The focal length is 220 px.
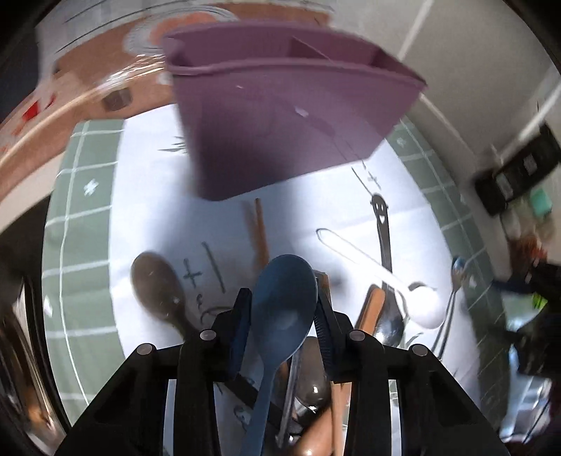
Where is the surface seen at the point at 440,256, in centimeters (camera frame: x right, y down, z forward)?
(16.2, 2.0, 17.5)

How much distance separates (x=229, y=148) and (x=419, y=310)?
18.8 cm

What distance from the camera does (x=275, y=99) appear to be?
0.293 feet

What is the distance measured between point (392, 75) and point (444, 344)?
0.733 feet

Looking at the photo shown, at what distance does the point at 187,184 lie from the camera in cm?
15.5

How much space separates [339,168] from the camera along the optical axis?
0.190 meters

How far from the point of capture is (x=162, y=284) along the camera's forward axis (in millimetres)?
122

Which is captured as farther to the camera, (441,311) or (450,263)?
(450,263)

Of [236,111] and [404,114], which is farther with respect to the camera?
[404,114]

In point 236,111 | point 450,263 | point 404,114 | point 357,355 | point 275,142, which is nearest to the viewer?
point 357,355

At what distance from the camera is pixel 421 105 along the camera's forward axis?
223mm

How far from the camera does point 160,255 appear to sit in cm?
12.9

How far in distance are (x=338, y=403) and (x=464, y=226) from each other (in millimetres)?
243

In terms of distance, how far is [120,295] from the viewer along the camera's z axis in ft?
0.366

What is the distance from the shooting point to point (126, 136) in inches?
6.36

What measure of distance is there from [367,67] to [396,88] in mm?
38

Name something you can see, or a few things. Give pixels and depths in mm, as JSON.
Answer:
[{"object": "blue plastic spoon", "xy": [281, 309], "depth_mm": 107}]

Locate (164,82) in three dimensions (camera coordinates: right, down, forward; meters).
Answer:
(-0.124, -0.164, 0.159)
